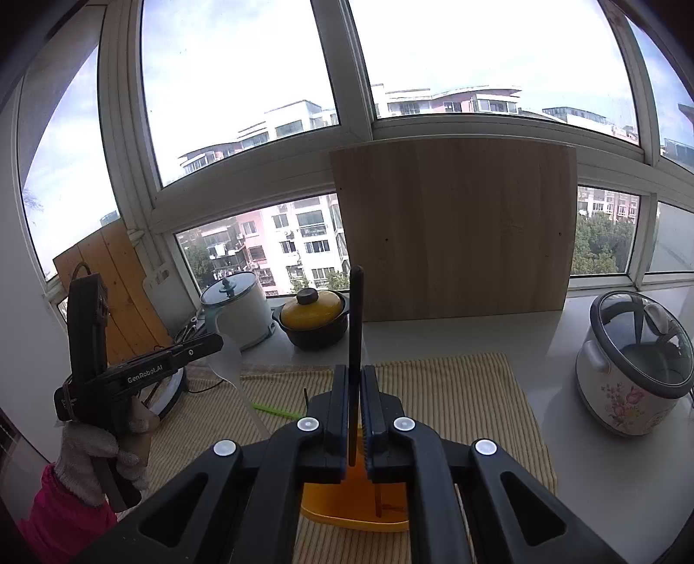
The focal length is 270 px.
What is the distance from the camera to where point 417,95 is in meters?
0.454

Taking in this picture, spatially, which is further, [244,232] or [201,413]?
[244,232]

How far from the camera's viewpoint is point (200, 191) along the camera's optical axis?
1.954 feet

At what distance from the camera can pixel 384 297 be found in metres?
0.626

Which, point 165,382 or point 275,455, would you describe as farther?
point 165,382

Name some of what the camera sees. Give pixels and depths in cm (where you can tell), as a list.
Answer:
- black chopstick [356, 347]
- yellow holder [347, 498]: 30.6 cm
- cooker [628, 369]

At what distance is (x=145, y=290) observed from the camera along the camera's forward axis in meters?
0.651

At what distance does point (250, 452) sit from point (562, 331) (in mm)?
674

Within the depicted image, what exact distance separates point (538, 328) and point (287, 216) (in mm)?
693

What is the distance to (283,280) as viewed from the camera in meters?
0.785

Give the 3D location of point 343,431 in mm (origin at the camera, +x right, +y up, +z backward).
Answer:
(-2, -43, -81)

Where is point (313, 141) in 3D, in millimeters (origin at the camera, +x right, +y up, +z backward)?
(-76, 345, -498)

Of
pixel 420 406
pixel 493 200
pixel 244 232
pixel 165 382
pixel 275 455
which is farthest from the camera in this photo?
pixel 244 232

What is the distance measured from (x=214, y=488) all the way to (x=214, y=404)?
552 mm

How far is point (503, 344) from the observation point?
503 mm

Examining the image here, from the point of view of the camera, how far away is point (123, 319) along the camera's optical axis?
1.837 ft

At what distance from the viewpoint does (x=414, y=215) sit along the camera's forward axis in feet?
1.699

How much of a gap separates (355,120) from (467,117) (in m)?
0.252
